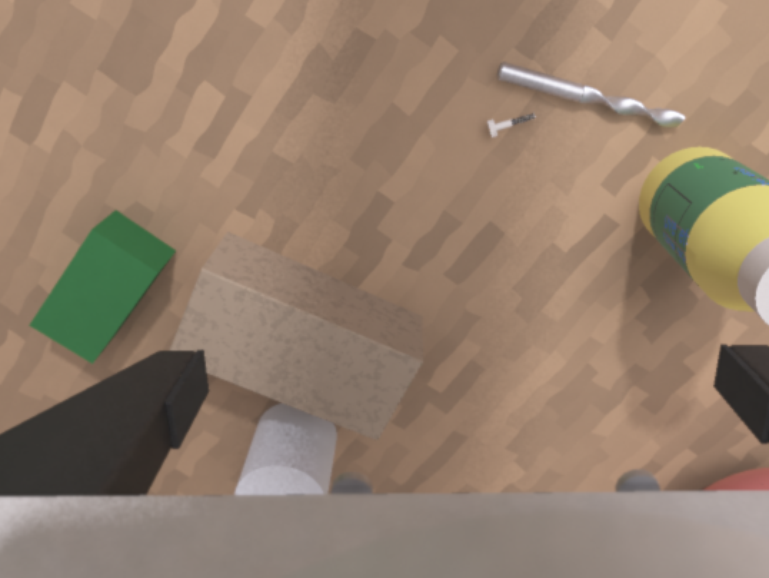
Query: Quick sanity check: is the drill bit closer than 10 cm to the end effector tips? True or false?
Result: False
Query: Quick sanity check: is the cylinder closer than 50 cm to the end effector tips? True or false?
Result: True
Query: Quick sanity check: is the block at pixel (102, 286) closer than 45 cm to the end effector tips? True or false?
Result: True
Query: Quick sanity check: is the box at pixel (300, 336) closer than 35 cm to the end effector tips? True or false?
Result: True
Query: Quick sanity check: is the bolt closer than 40 cm to the end effector tips? True or false?
Result: True
Query: Quick sanity check: is the bottle closer than 30 cm to the end effector tips? True or false?
Result: True
Query: how far to strafe and how far to raise or lower to aim at the spot at pixel (209, 150)
Report lengths in centimeters.
Result: Left by 9.6 cm; up by 0.9 cm
Query: How far is the spot at pixel (416, 328) displaced sideways from the gripper fingers, in centimeters?
Result: Left by 0.5 cm
